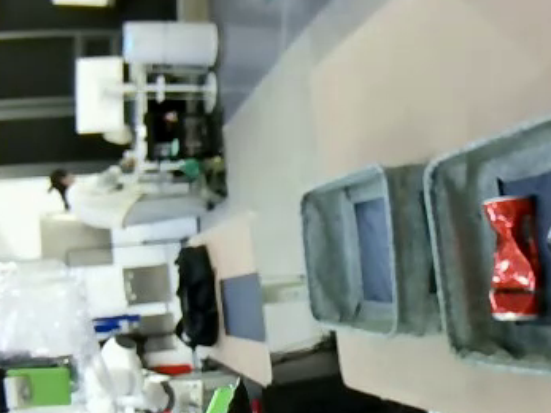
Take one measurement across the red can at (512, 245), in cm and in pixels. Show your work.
Physical size ≈ 12.5 cm
Endpoints: (509, 198), (517, 322)
Apparent size = √((517 - 509)² + (322 - 198)²) = 124 px
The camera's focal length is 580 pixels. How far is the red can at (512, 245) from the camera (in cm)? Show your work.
Depth = focal length · physical size / apparent size = 580 · 12.5 / 124 = 58.5 cm
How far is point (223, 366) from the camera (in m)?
2.473
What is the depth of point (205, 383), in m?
2.295
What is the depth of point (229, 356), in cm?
229.9
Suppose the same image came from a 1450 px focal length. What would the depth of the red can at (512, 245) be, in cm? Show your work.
Depth = focal length · physical size / apparent size = 1450 · 12.5 / 124 = 146.2 cm
